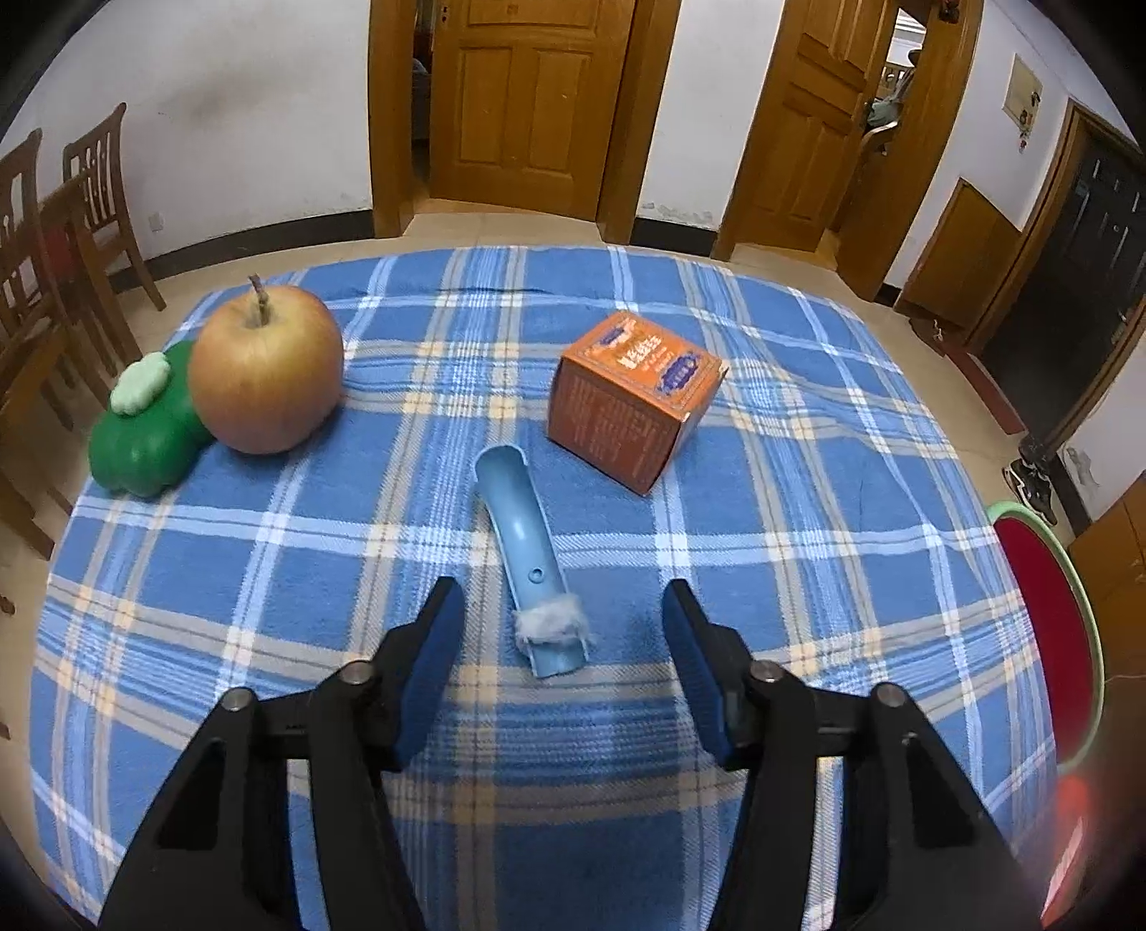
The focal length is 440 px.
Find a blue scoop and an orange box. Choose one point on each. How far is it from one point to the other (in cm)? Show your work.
Blue scoop: at (503, 476), depth ≈ 14.2 cm
Orange box: at (630, 392), depth ≈ 13.9 cm
Offset in the image plane ≈ 4.9 cm
Depth offset = 14.2 - 13.9 = 0.3 cm
Total distance = sqrt(offset in the image plane^2 + depth offset^2) = sqrt(4.9^2 + 0.3^2) = 4.9 cm
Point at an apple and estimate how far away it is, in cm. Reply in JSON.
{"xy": [264, 373], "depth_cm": 12.4}
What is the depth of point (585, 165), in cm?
146.2
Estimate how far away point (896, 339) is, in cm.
154.2
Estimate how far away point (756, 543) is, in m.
0.161
